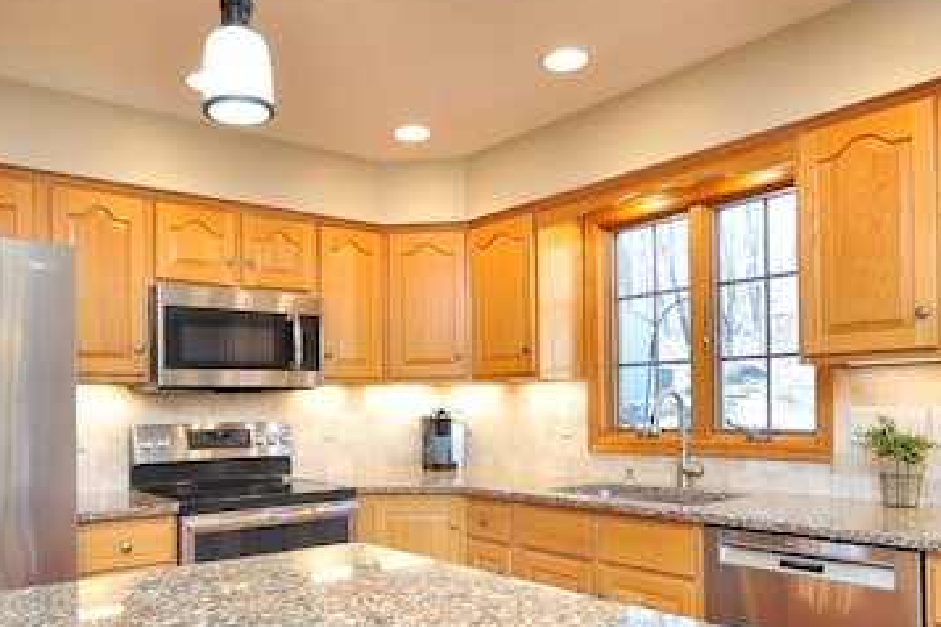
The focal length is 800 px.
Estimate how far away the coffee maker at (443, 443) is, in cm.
411.3
